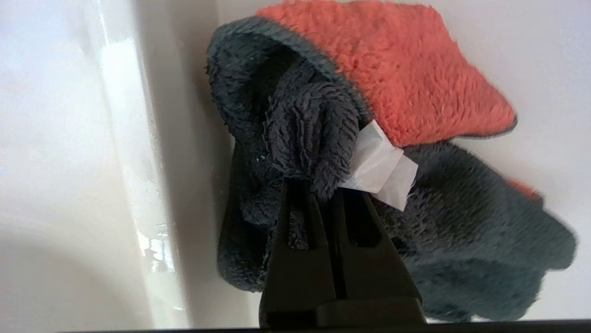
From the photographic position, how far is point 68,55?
0.174 metres

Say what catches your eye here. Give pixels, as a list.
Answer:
- towel (383, 83)
- counter (545, 55)
